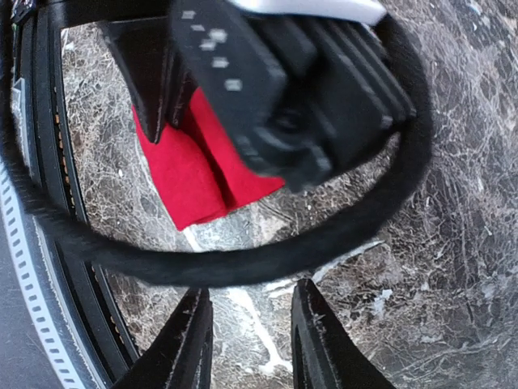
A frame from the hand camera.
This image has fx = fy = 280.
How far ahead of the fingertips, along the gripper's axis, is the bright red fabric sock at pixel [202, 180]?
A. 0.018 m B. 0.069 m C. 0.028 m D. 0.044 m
B. 0.069 m
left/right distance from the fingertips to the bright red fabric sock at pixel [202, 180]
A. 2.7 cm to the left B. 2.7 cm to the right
A. 2.7 cm to the left
